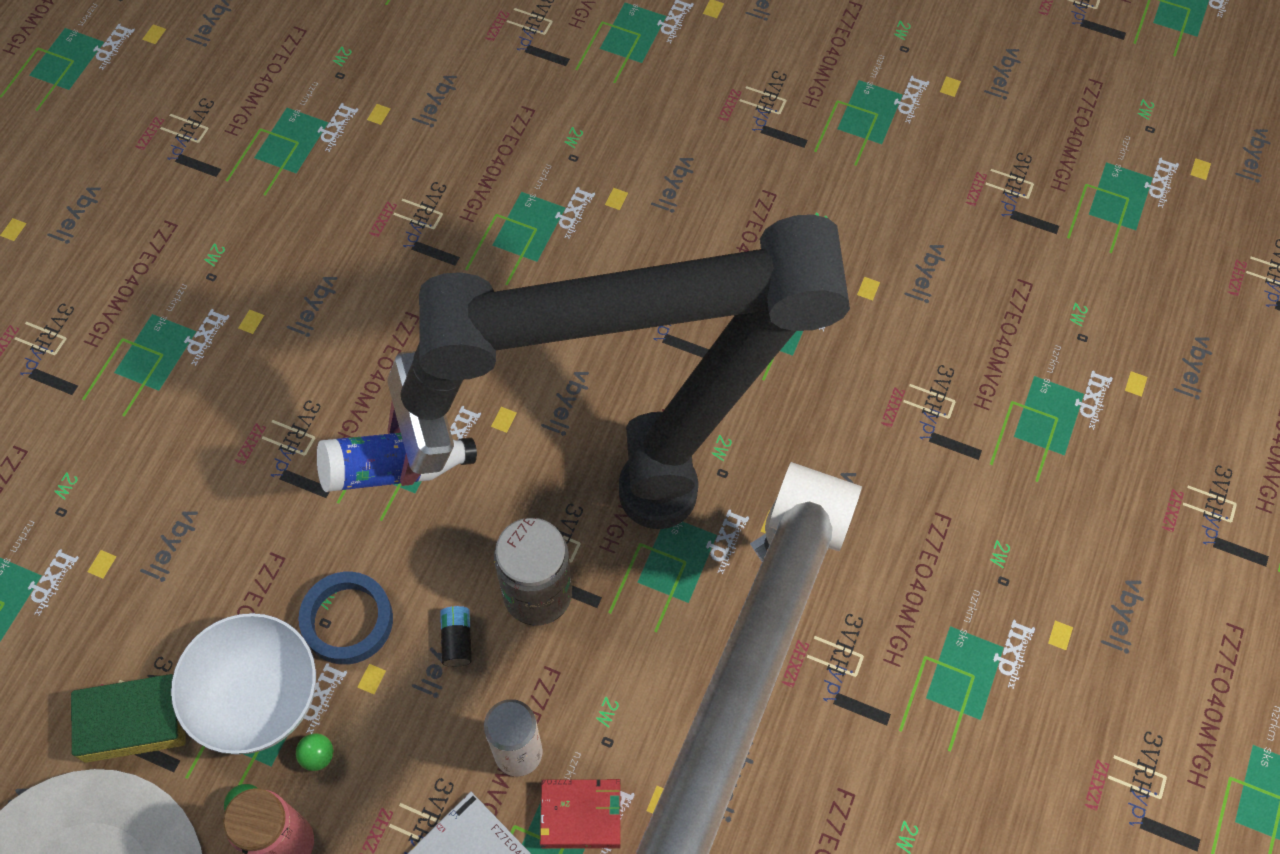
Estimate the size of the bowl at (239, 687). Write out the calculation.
Actual span: about 15.4 cm
Edges: (191, 736), (296, 631)
Span in the image = sqrt((296 - 191)^2 + (736 - 631)^2) = 148 px
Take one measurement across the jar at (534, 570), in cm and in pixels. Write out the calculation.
Actual span: about 7.6 cm
Edges: (498, 577), (569, 565)
Span in the image = sqrt((569 - 498)^2 + (577 - 565)^2) = 72 px
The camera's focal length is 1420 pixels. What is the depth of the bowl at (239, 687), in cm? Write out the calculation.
Distance from the camera = focal length * actual span / span in the image = 1420 * 15.4 / 148 = 147.8 cm
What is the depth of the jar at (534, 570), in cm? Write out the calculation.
Distance from the camera = focal length * actual span / span in the image = 1420 * 7.6 / 72 = 149.9 cm
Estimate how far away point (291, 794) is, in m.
1.544
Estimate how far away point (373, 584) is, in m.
1.622
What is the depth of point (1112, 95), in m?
1.961
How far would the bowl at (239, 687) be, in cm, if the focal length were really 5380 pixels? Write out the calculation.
Distance from the camera = focal length * actual span / span in the image = 5380 * 15.4 / 148 = 559.8 cm
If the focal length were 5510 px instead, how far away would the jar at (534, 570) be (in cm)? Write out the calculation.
Distance from the camera = focal length * actual span / span in the image = 5510 * 7.6 / 72 = 581.6 cm
